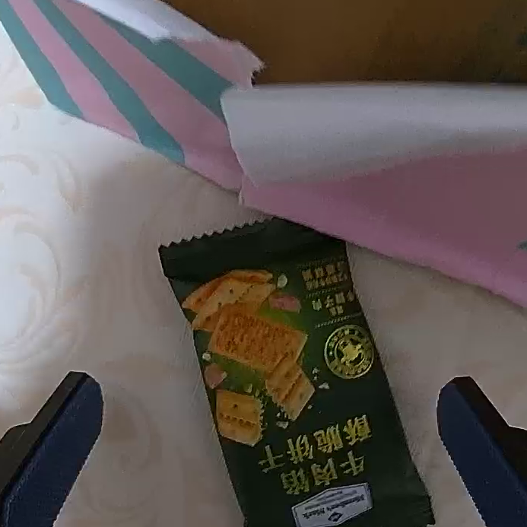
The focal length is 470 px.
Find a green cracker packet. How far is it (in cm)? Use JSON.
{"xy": [324, 477], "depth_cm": 11.1}
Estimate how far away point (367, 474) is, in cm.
11.2
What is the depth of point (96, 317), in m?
0.13
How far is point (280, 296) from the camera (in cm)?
12.4
